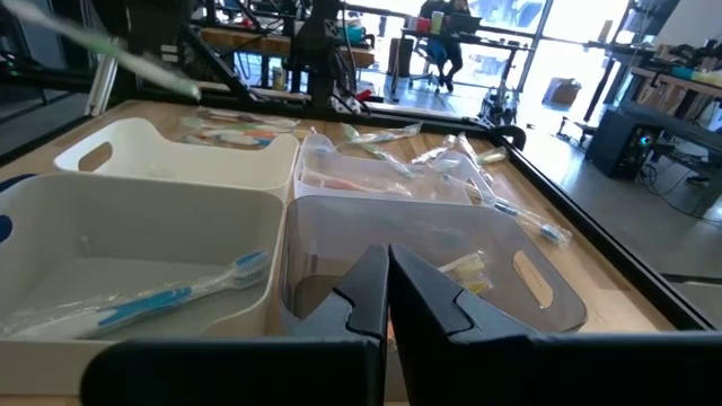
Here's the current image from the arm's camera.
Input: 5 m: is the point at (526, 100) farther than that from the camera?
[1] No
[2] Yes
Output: 1
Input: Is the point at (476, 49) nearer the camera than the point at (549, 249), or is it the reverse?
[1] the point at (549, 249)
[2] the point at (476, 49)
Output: 1
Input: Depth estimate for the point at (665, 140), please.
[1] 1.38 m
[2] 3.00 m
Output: 2
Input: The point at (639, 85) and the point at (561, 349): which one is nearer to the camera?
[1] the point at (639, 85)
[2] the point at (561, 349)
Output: 2
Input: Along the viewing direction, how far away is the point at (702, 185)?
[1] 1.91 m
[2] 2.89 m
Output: 2
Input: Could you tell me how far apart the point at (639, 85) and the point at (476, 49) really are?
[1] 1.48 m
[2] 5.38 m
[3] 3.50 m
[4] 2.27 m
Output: 1
